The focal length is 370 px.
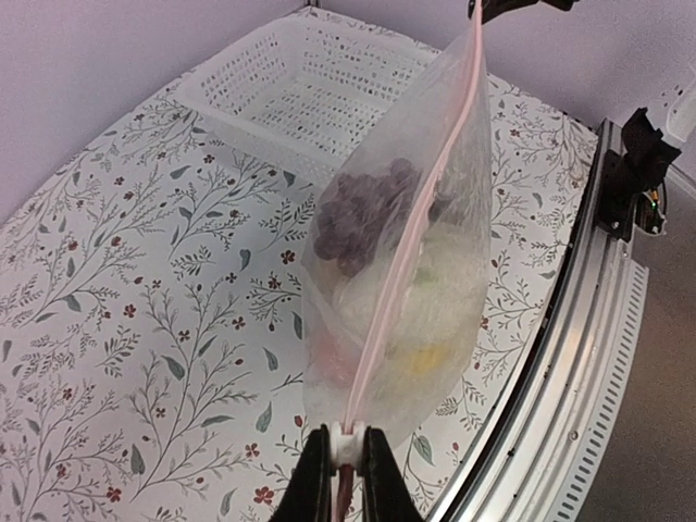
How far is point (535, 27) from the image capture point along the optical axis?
1.794ft

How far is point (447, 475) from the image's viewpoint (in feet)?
1.002

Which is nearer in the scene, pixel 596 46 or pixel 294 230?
pixel 294 230

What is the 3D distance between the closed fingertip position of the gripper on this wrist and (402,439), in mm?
259

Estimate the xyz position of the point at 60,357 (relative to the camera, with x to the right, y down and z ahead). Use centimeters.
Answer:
(-33.8, 12.0, 34.0)

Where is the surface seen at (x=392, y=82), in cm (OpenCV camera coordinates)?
(7.2, -26.4, 51.7)

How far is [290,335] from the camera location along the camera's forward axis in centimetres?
37.1

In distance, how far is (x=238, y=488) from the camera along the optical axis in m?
0.294

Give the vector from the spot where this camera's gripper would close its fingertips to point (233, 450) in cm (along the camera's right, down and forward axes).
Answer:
(-10.7, 13.5, 21.8)

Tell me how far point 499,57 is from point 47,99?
0.822 meters

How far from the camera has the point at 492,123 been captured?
0.549 metres

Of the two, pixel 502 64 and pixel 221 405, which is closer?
pixel 221 405

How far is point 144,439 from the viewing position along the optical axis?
0.308 meters

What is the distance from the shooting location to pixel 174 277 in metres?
0.397

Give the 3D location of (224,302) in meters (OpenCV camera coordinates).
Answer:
(-0.130, 0.050, 0.386)

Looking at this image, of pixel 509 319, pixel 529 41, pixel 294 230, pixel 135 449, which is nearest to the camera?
pixel 135 449

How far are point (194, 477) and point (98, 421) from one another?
0.411ft

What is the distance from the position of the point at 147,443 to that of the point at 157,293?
0.168 meters

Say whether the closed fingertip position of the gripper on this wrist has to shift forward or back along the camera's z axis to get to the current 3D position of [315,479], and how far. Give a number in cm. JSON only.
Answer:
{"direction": "back", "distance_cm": 2.5}

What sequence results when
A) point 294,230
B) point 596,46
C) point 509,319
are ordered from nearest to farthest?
point 509,319, point 294,230, point 596,46

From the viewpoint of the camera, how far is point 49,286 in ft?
1.252

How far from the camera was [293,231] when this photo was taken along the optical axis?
17.03 inches

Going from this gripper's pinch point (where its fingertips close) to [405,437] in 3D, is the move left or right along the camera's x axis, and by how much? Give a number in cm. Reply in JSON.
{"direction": "right", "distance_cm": 5.6}

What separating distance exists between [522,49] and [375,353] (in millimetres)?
745

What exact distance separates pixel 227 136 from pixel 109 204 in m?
0.195

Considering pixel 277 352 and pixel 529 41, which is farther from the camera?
pixel 529 41

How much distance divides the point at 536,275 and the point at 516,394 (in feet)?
0.490
